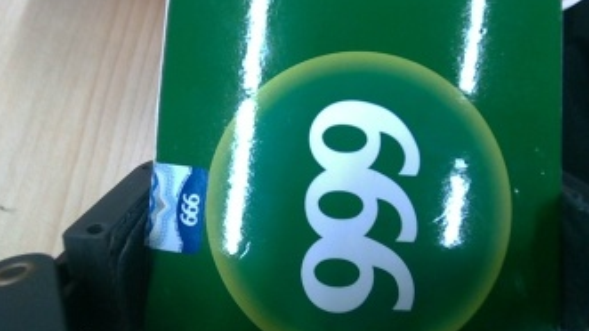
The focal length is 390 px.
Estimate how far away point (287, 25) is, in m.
0.074
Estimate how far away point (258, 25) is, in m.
0.074
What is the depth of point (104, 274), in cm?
6.3
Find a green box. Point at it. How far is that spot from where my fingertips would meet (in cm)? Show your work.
Where the fingertips would meet: pixel (332, 177), depth ≈ 11.4 cm
Green box: pixel (353, 237), depth ≈ 7.1 cm
Ahead = object depth − fingertip depth = 7.1 − 11.4 = -4.3 cm
Right of the fingertips ≈ 0.0 cm
Down from the fingertips ≈ 0.8 cm
Distance = √(ahead² + right² + down²) = √((-4.3)² + 0.0² + 0.8²) = 4.4 cm
